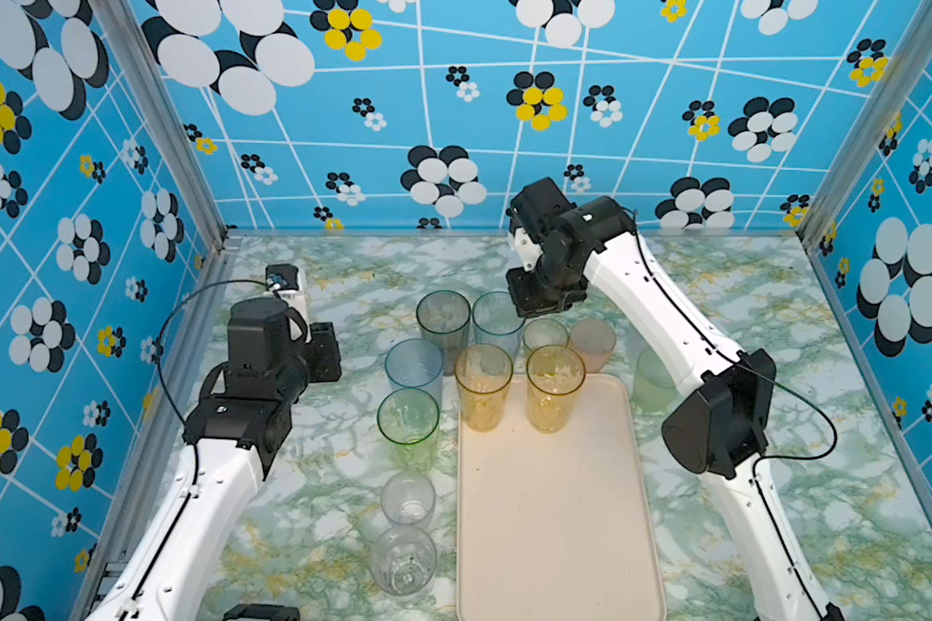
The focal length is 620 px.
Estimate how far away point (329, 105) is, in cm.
105.7
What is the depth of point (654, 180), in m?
1.186
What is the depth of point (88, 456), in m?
0.882
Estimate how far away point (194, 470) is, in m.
0.518
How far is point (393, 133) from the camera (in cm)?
110.2
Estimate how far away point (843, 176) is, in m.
1.121
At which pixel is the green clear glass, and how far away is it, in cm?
(407, 420), 90.8 cm
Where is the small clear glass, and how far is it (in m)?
(406, 497), 0.890 m
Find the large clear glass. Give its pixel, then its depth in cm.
(403, 559), 83.8 cm
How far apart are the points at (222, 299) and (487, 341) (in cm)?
52.5
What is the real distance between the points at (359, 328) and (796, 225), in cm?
89.2
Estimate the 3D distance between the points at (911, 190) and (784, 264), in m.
0.241
